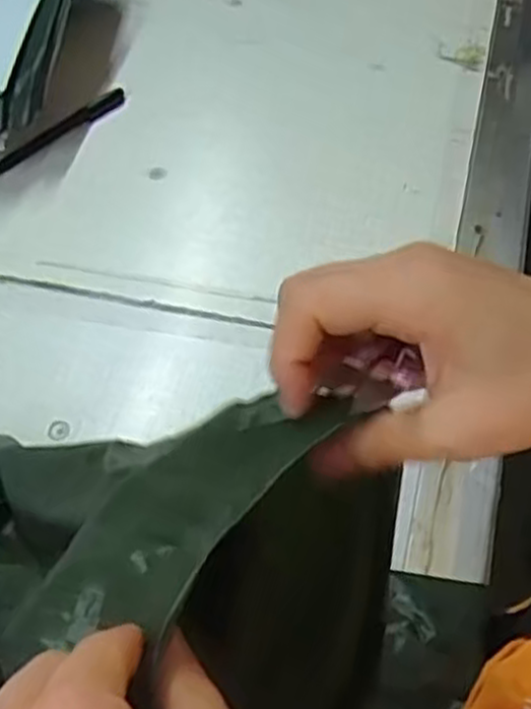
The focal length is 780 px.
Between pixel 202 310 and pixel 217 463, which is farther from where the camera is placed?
pixel 202 310

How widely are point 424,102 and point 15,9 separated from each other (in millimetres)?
349

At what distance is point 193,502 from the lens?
222mm

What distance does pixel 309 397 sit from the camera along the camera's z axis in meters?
0.249

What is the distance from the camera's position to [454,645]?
42.9cm

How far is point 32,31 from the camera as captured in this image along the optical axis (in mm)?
631

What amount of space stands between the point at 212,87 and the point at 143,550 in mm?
546

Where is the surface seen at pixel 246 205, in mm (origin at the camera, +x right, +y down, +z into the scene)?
(-15, -119, 623)

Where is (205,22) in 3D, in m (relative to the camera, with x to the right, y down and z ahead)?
(-0.056, -0.315, 0.738)

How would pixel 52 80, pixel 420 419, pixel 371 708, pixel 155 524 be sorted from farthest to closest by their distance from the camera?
pixel 52 80
pixel 371 708
pixel 420 419
pixel 155 524

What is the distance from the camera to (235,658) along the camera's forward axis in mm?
295

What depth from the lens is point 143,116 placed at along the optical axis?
2.204 feet

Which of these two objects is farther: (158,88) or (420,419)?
(158,88)

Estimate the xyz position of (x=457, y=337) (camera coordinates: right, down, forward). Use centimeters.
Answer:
(5.9, -0.5, 23.8)

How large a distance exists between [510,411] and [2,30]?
1.843 feet

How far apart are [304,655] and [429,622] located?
0.167 m

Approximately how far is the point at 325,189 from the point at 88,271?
197 millimetres

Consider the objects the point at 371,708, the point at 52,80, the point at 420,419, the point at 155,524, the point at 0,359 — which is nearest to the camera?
the point at 155,524

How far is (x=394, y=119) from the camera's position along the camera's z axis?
2.180 ft

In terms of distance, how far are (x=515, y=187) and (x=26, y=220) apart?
38.8 cm

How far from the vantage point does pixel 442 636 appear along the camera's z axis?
1.419 ft

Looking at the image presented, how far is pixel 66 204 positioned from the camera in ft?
2.066

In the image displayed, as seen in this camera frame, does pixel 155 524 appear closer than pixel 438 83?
Yes
